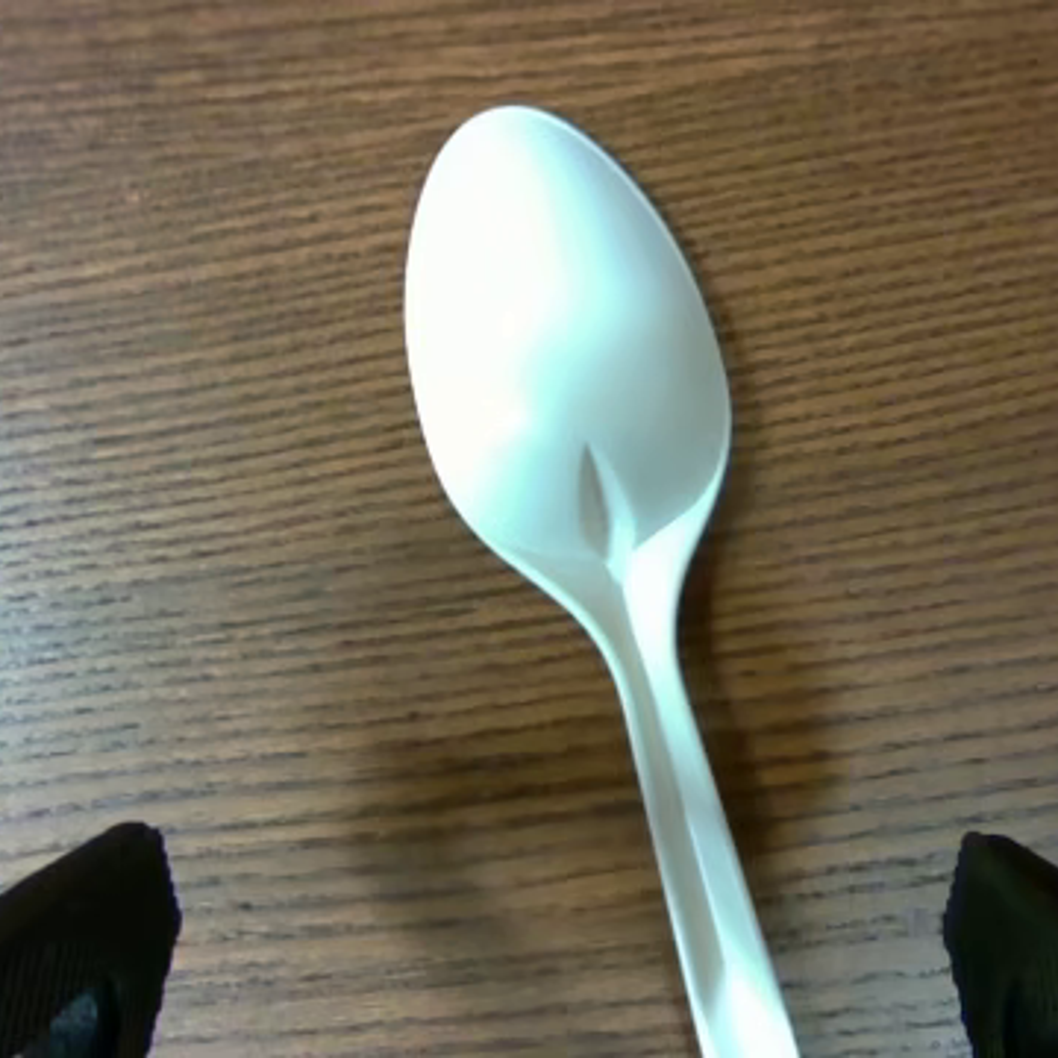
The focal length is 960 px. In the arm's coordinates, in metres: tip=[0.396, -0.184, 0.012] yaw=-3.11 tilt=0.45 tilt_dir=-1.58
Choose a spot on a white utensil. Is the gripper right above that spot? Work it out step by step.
White utensil: pixel (556, 324)
Going straight down, the gripper lands at: (553, 808)
Gap right in the picture: about 0.000 m
Gap up in the picture: about 0.059 m
Picture right, in the arm's axes = (cos(yaw), sin(yaw)) = (cos(-3.11), sin(-3.11)) = (-1.000, -0.032)
Picture up, in the arm's axes = (-sin(yaw), cos(yaw)) = (0.032, -1.000)
Move = gap right * picture right + gap up * picture up = 0.000 * (-1.000, -0.032) + 0.059 * (0.032, -1.000) = (0.002, -0.059) m
Goal = tip + move = (0.396, -0.184) + (0.002, -0.059) = (0.398, -0.243) m
Length of the move = sqrt(0.002^2 + (-0.059)^2) = 0.059 m
Lined up (within 0.02 m)? 0.059 >= 0.02, so no
